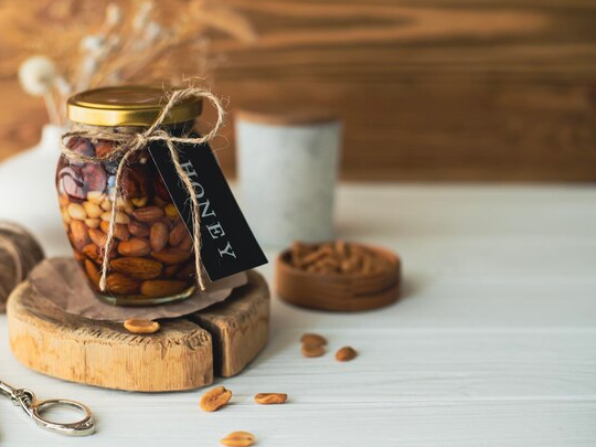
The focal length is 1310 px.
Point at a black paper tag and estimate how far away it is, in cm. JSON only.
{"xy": [212, 209], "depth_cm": 68.9}
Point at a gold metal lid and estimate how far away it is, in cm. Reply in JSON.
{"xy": [128, 106], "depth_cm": 66.9}
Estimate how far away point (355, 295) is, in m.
0.773
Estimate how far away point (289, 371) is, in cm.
69.8
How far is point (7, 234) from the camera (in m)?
0.777
